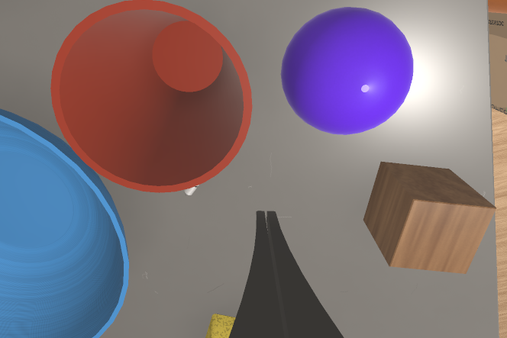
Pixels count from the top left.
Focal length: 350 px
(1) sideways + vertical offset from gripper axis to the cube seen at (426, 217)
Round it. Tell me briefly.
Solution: Go 4 inches right and 2 inches down.
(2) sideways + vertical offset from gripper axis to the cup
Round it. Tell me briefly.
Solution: Go 2 inches left and 0 inches up.
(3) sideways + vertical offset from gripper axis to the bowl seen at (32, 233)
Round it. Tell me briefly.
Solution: Go 6 inches left and 4 inches down.
